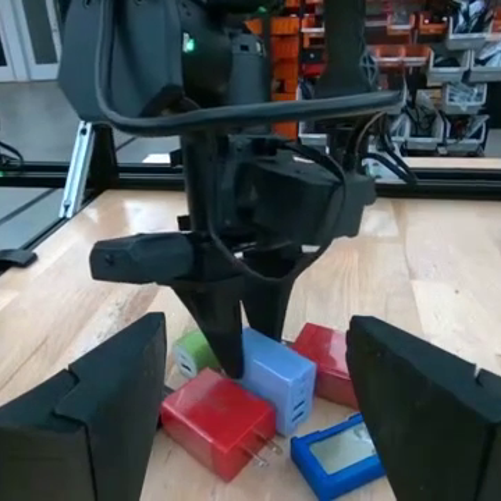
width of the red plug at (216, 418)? 6 cm
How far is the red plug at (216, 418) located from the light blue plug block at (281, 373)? 5 cm
